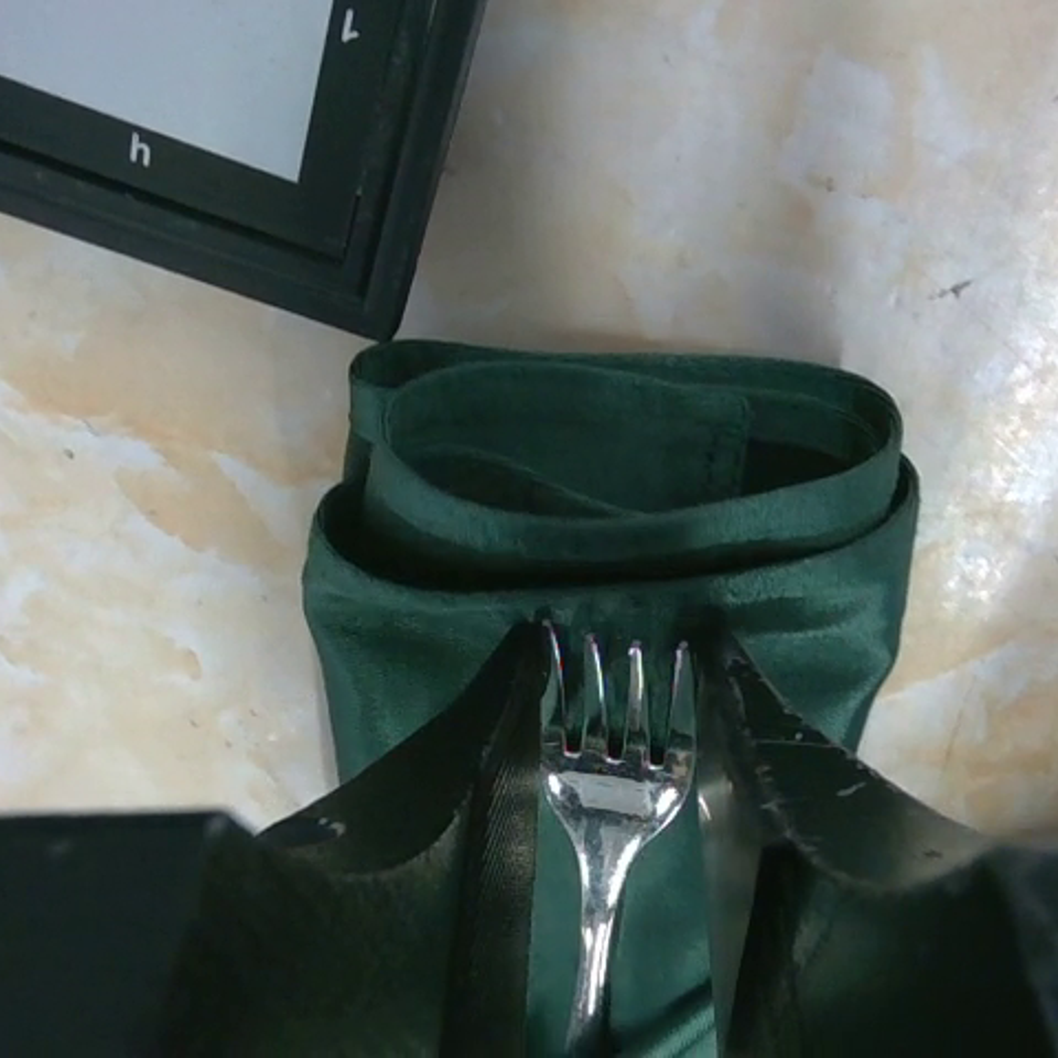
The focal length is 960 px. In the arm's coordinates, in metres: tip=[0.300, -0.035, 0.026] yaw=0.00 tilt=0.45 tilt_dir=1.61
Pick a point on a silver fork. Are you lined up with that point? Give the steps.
Silver fork: at (618, 783)
Where the gripper would land: (624, 652)
Gap right in the picture ≈ -0.001 m
Gap up in the picture ≈ -0.014 m
Picture right, in the arm's axes = (cos(yaw), sin(yaw)) = (cos(0.00), sin(0.00)) = (1.000, 0.000)
Picture up, in the arm's axes = (-sin(yaw), cos(yaw)) = (0.000, 1.000)
Move = gap right × picture right + gap up × picture up = -0.001 × (1.000, 0.000) + (-0.014) × (0.000, 1.000) = (-0.001, -0.014) m
New position = tip + move = (0.300, -0.035) + (-0.001, -0.014) = (0.299, -0.049) m
Length of the move = √((-0.001)² + (-0.014)²) = 0.014 m
Lined up (within 0.02 m)? 0.014 < 0.02, so yes
